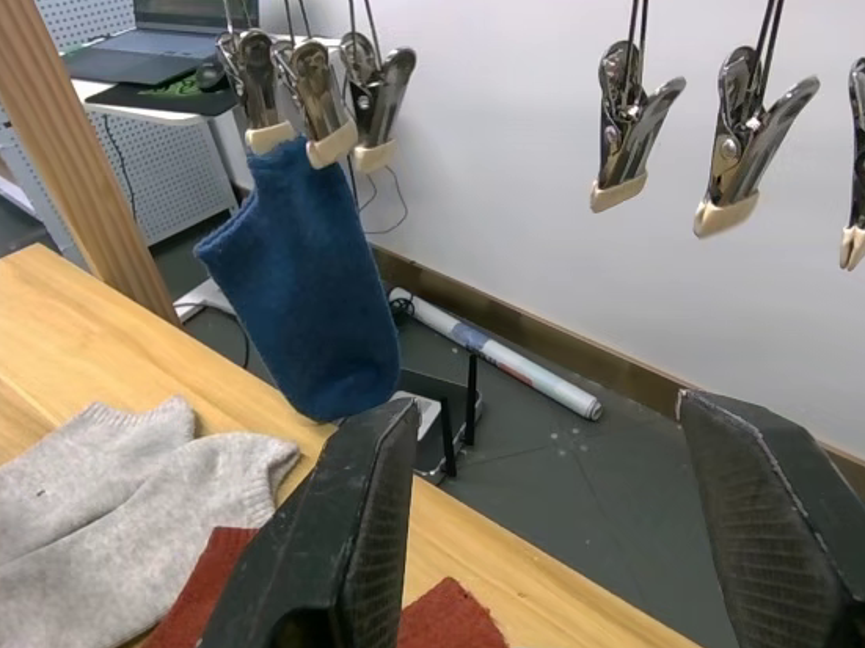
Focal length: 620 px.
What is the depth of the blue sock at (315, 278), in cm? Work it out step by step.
True span ≈ 7.7 cm
Endpoints: (236, 310), (370, 258)
Span in the image = √((370 − 236)² + (310 − 258)²) = 144 px
Distance = focal length × true span ÷ span in the image = 620 × 7.7 ÷ 144 = 33.2 cm
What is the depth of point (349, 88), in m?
0.258
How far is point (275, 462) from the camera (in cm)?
34.2
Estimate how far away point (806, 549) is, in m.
0.063
